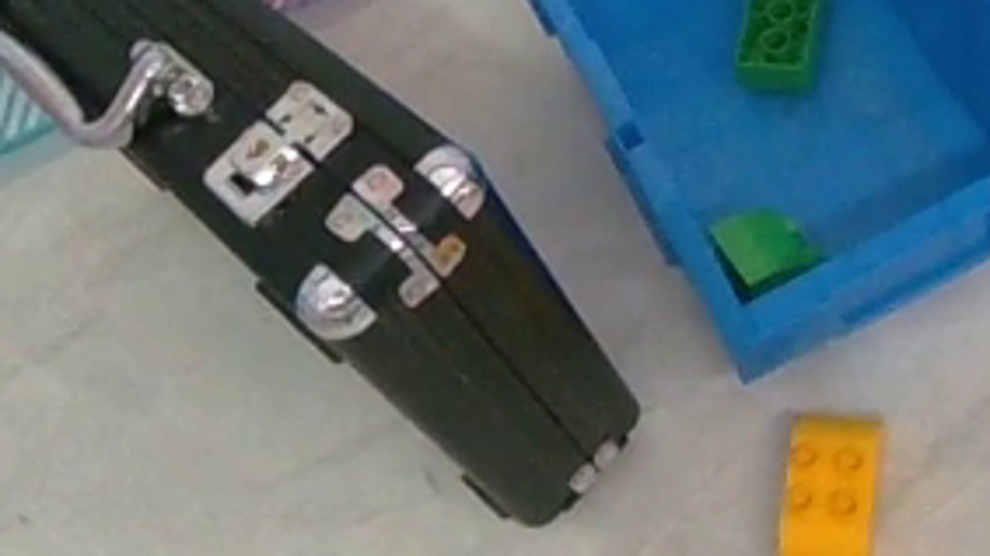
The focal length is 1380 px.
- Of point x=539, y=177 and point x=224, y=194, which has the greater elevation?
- Point x=224, y=194.
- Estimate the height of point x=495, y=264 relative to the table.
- Approx. 176 mm.
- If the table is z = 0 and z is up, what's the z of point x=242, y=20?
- Approx. 216 mm.
